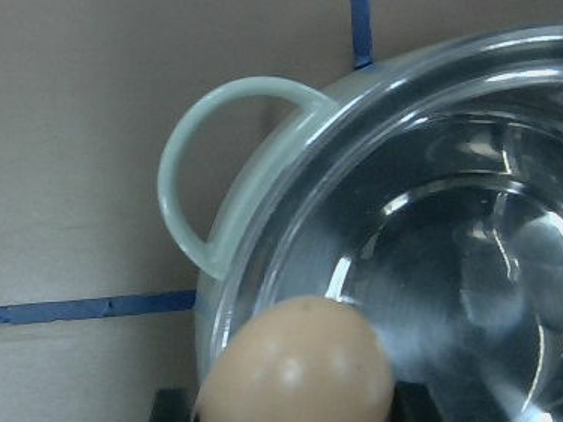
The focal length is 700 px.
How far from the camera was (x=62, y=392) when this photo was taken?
1.162 ft

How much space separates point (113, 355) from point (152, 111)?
0.13 meters

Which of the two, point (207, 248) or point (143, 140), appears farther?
point (143, 140)

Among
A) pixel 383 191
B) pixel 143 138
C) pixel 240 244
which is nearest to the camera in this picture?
pixel 240 244

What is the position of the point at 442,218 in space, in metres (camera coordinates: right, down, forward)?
(0.075, 0.003, 0.333)

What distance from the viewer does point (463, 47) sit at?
22.3 cm

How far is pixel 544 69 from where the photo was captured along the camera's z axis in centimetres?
23.5

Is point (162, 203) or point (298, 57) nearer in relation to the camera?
point (162, 203)

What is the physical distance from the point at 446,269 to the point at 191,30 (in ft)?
0.56

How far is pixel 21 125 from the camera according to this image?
0.34 m

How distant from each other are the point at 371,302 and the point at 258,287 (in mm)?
112

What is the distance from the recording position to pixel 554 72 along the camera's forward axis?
0.24 metres

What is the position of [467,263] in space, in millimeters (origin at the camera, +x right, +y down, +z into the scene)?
(87, 25, 337)

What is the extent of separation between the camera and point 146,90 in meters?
0.35

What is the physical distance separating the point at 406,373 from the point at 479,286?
0.177ft

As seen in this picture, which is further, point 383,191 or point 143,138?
point 143,138

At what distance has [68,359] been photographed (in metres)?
0.35

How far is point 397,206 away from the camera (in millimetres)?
328

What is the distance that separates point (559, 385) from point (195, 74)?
0.752 feet

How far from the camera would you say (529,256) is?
335 mm

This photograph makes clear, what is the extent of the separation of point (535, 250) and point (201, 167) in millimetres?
165

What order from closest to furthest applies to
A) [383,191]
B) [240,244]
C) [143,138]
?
[240,244] → [383,191] → [143,138]

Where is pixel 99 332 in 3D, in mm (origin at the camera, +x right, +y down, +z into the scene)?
(-93, 62, 354)
